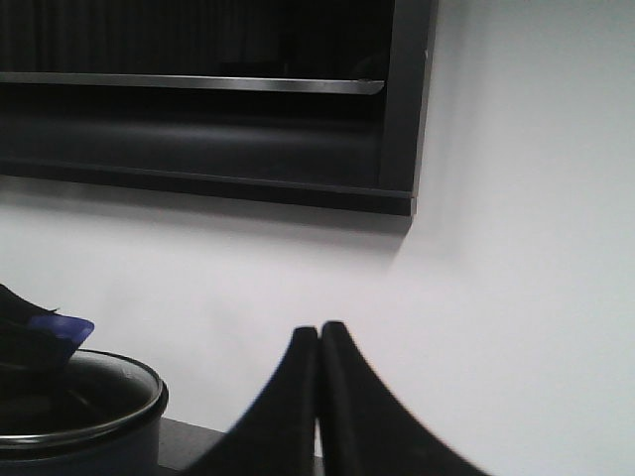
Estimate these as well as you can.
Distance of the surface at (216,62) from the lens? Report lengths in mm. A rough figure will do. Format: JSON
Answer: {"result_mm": 577}
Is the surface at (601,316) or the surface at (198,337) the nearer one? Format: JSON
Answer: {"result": "surface at (601,316)"}
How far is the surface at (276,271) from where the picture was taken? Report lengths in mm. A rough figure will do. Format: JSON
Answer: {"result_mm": 600}
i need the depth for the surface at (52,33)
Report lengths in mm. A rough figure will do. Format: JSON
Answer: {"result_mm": 650}
